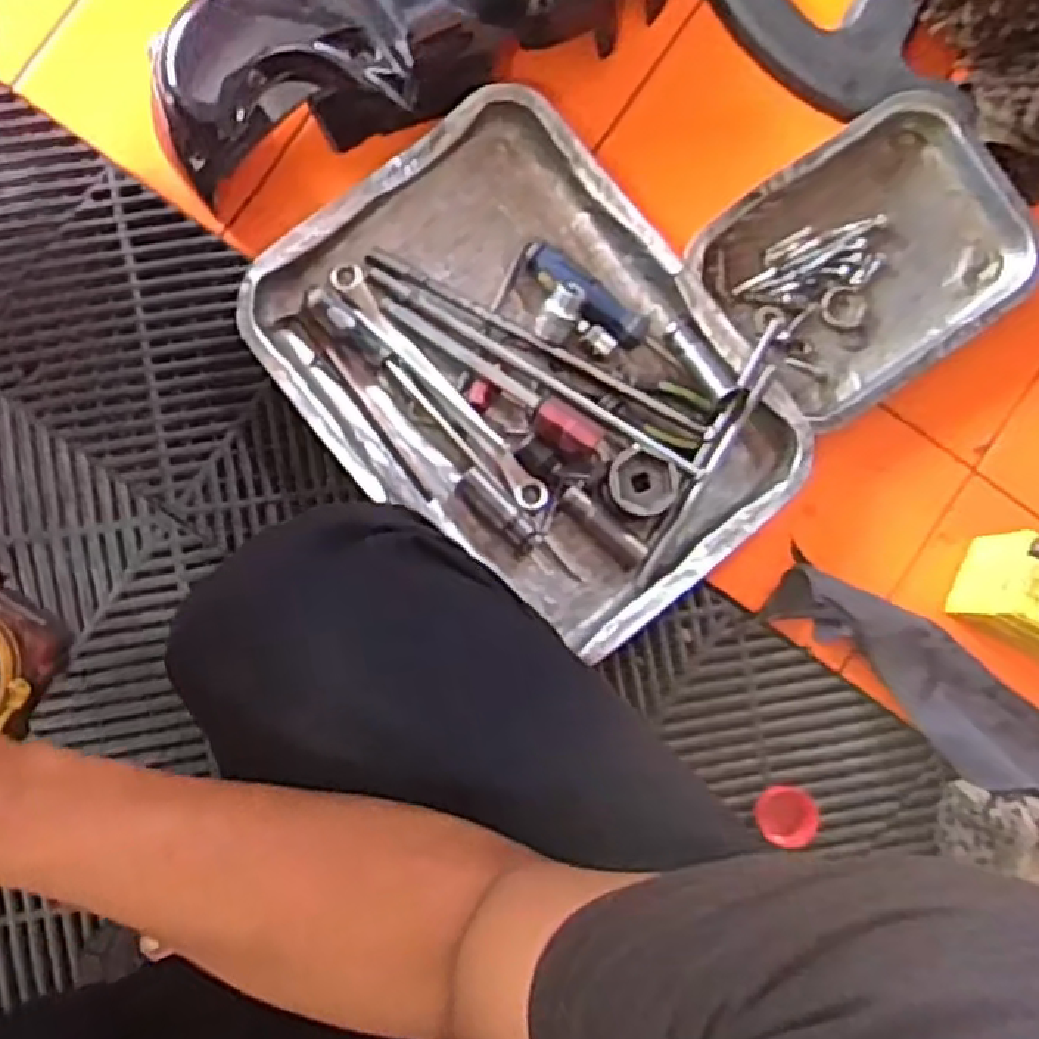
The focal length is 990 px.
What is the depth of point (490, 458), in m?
0.742
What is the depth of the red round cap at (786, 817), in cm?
77.4
